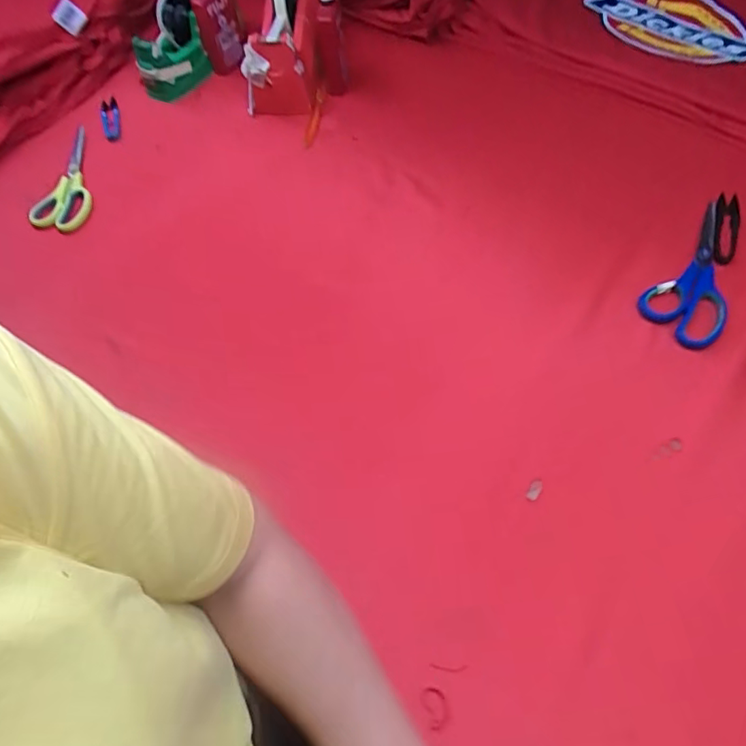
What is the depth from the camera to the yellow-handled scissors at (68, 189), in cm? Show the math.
Edge pixels: (84, 129), (29, 223)
Physical size across the line of sight ≈ 13.8 cm
Size in the image = sqrt((84 - 29)^2 + (223 - 129)^2) = 109 px
Focal length ≈ 540 px
Depth = focal length * physical size / size in the image = 540 * 13.8 / 109 = 68.4 cm
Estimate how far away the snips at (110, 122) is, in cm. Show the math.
Edge pixels: (110, 97), (118, 141)
Physical size across the line of sight ≈ 6.1 cm
Size in the image = sqrt((118 - 110)^2 + (141 - 97)^2) = 45 px
Depth = focal length * physical size / size in the image = 540 * 6.1 / 45 = 73.2 cm
